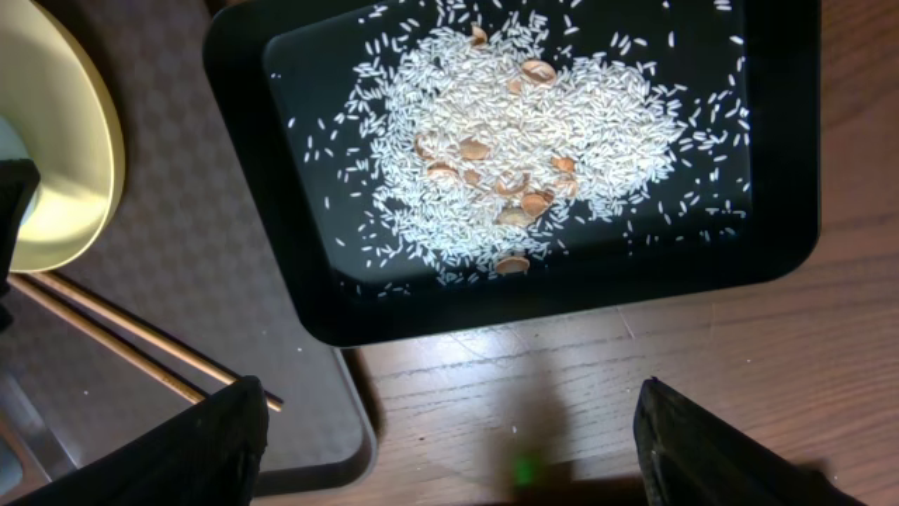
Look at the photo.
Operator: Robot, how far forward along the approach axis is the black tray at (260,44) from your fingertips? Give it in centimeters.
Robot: 19.9 centimeters
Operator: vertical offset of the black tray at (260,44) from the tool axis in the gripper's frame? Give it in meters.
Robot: 0.071 meters up
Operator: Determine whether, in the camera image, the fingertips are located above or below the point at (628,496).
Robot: above
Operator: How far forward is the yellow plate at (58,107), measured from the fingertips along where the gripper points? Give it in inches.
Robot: 8.5 inches
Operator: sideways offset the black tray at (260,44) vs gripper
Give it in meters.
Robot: 0.102 meters to the left
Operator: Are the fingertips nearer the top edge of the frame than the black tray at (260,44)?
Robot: no
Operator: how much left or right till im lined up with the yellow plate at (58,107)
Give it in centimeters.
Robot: 24.0 centimeters to the left
